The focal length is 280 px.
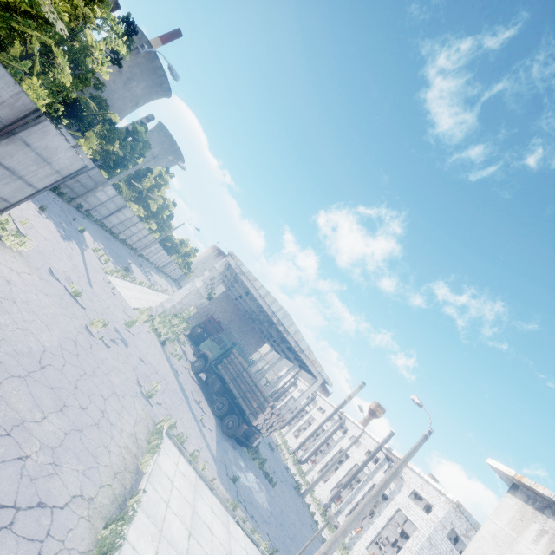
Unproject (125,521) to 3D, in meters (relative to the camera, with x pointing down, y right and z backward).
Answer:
(4.69, -2.92, -5.33)

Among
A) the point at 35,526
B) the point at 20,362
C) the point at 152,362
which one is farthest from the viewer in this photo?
the point at 152,362

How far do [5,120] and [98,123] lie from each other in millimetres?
20611

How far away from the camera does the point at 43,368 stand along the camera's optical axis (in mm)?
7016

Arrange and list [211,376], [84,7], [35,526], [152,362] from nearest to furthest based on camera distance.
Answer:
[35,526]
[84,7]
[152,362]
[211,376]

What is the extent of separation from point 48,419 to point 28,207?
42.9 ft

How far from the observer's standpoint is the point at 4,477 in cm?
446

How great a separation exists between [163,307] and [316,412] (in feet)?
146

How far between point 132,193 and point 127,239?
9.41 metres

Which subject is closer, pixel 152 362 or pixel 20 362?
pixel 20 362

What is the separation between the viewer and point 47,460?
5.36 meters

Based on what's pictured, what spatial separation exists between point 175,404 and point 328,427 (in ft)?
140

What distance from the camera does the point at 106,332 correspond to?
1209 cm

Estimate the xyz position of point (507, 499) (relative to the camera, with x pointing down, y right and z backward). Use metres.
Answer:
(6.36, 6.58, -7.93)

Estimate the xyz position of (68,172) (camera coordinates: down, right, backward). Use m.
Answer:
(-3.90, -7.72, -10.27)

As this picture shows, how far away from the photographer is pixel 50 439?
575 centimetres

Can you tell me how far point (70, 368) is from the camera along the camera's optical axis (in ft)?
26.3

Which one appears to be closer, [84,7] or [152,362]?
[84,7]

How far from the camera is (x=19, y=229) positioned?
11.2 metres

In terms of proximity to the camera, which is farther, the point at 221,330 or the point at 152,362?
the point at 221,330

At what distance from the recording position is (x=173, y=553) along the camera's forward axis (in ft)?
21.7

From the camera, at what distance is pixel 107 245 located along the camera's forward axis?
26703mm

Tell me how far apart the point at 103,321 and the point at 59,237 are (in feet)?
23.2
